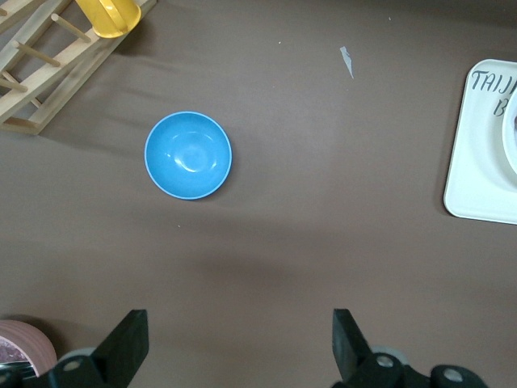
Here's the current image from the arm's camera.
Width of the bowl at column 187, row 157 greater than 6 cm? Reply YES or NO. YES
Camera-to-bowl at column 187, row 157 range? approx. 52.0 cm
